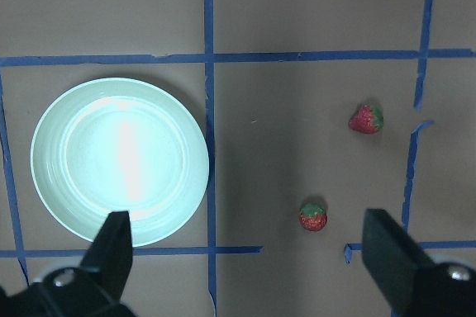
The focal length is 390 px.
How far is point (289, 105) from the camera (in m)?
0.441
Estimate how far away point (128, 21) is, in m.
0.419
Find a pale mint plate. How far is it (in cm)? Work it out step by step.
Position in the image: (116, 144)
Edge pixels: (30, 150), (208, 171)
Span in the image = sqrt((208 - 30)**2 + (171 - 150)**2) = 179 px
Physical span ~ 19.9 cm
Depth = focal length * physical span / span in the image = 390 * 19.9 / 179 = 43.4 cm
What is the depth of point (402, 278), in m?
0.114
